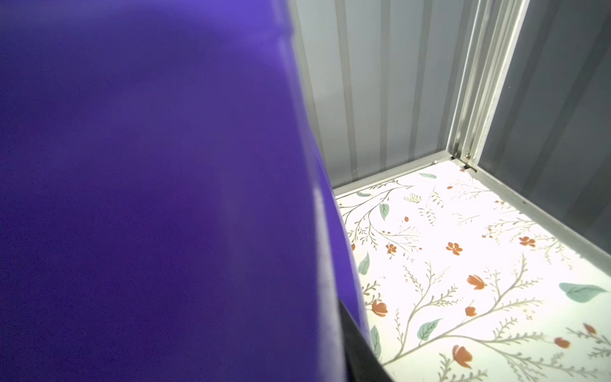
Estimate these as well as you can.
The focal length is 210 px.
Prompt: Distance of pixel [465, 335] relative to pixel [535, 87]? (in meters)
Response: 0.300 meters

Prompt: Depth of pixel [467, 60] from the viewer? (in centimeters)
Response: 31.7 centimeters

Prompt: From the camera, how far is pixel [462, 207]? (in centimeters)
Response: 29.9 centimeters

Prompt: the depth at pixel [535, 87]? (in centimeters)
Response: 27.6 centimeters

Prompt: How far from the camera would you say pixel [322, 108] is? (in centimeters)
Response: 31.8 centimeters

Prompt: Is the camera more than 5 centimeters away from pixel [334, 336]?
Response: yes

